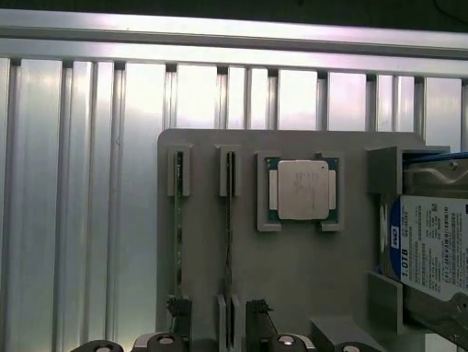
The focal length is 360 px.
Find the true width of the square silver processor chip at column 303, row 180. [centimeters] 3.7 centimeters wide.
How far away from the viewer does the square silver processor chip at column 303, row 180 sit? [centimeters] The camera is 26.1 centimeters from the square silver processor chip at column 303, row 180.
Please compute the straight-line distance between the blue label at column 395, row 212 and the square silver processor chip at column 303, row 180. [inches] It's about 2.6 inches.
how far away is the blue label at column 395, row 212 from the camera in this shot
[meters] It's roughly 0.250 meters from the lens.
